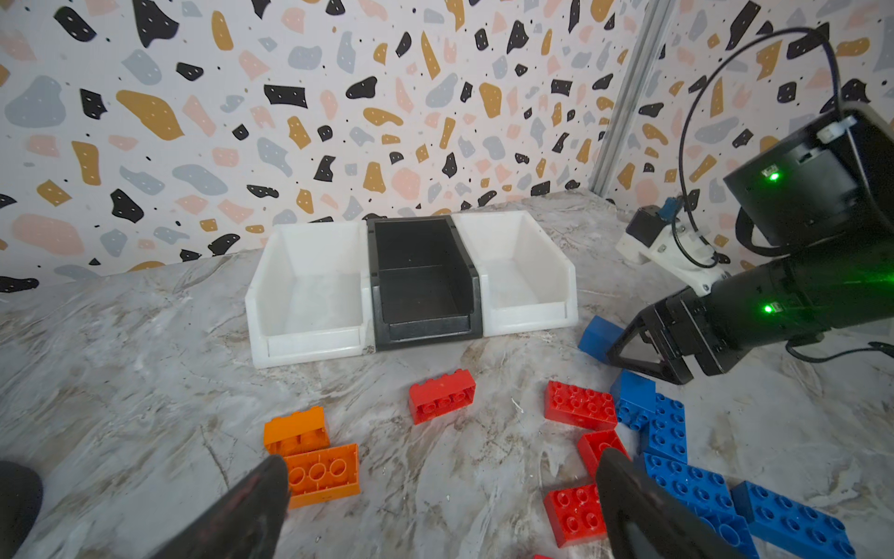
**Question:** Report the horizontal and vertical correction that brings the gripper in line with the blue lego at <802, 530>.
**Answer:** Right by 28.5 cm, down by 17.5 cm

**Question:** Is the gripper to the left of the blue brick at <603, 332> in the image? Reply YES or NO.
**Answer:** YES

**Question:** Is the red lego at <439, 397> within a radius of 10 cm around the gripper fingertips? Reply YES or NO.
**Answer:** NO

**Question:** Tell me whether the jaws would still fall short of the blue brick at <603, 332> once pushed 10 cm along their axis. Reply YES or NO.
**Answer:** YES

**Question:** how far in front of the tool tip is the blue lego at <802, 530>, along the approach
**Answer:** 7.7 cm

